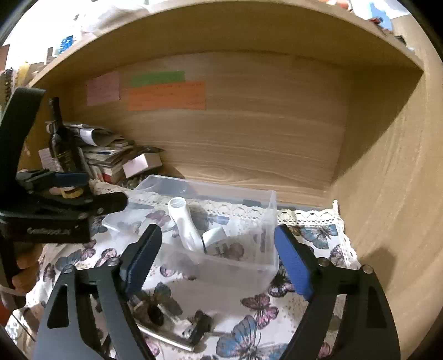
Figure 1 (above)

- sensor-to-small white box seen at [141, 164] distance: 14.0 inches
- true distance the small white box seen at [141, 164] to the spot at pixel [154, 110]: 5.2 inches
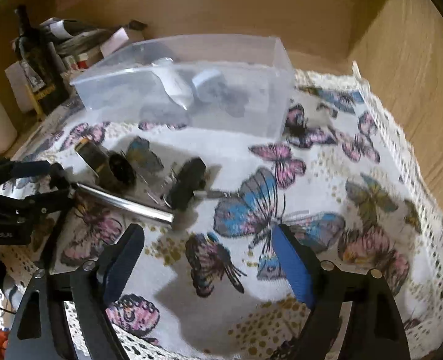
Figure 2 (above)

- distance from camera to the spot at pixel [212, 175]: 6.2 inches
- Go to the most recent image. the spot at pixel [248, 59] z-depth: 10.7 inches
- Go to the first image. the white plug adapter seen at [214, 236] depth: 10.0 inches
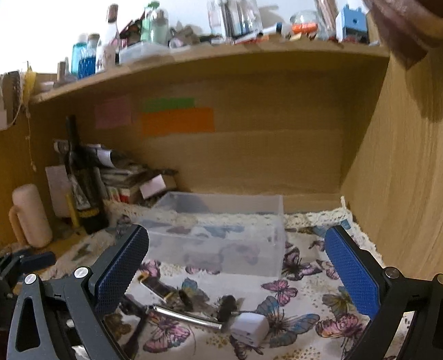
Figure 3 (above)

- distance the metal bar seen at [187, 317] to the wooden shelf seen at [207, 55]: 13.8 inches
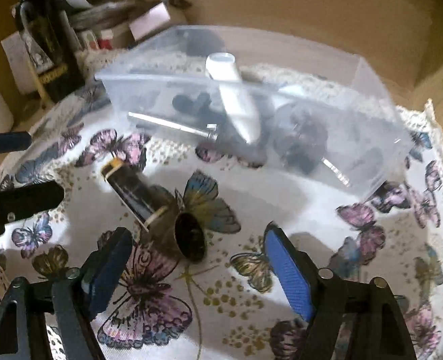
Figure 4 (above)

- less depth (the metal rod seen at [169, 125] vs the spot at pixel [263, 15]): The metal rod seen at [169, 125]
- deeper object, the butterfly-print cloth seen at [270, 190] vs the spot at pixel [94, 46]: The spot at pixel [94, 46]
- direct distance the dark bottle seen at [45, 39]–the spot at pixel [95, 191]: 10.5 inches
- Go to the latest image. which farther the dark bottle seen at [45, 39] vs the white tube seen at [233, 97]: The dark bottle
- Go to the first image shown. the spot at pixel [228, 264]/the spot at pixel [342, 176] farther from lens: The spot at pixel [342, 176]
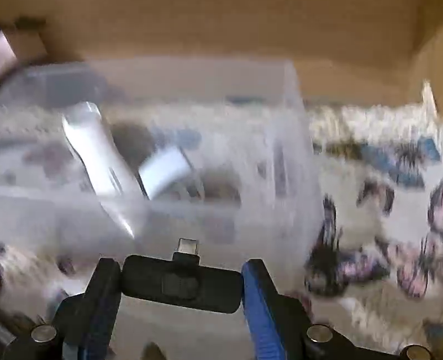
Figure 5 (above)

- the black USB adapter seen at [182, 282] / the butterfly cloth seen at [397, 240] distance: 7.4 inches
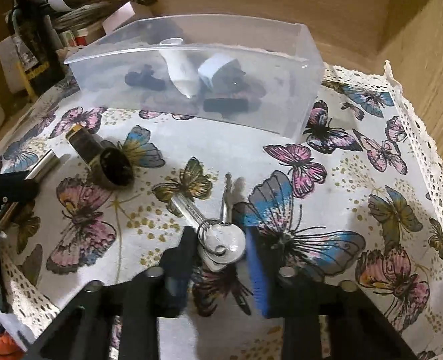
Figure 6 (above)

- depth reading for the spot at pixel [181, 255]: 3.5 inches
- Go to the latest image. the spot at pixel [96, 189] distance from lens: 5.6 inches
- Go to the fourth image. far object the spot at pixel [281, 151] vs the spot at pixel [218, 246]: The spot at pixel [281, 151]
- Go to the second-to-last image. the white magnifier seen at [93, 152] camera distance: 10.0 inches
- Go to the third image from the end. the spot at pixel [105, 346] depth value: 3.3 inches
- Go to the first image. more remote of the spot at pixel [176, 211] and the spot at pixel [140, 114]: The spot at pixel [140, 114]
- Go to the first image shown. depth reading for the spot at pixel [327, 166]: 13.4 inches
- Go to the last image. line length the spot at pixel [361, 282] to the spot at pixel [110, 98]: 11.1 inches
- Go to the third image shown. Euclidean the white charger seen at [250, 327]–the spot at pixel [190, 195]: 12.5 inches
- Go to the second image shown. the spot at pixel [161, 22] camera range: 11.0 inches
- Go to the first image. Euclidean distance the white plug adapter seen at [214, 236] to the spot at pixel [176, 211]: 3.6 inches
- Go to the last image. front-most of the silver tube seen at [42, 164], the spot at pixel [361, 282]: The spot at pixel [361, 282]
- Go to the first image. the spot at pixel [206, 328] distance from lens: 6.2 inches
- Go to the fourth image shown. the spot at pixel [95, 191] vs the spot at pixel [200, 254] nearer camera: The spot at pixel [200, 254]
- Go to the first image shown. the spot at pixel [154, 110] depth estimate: 14.2 inches
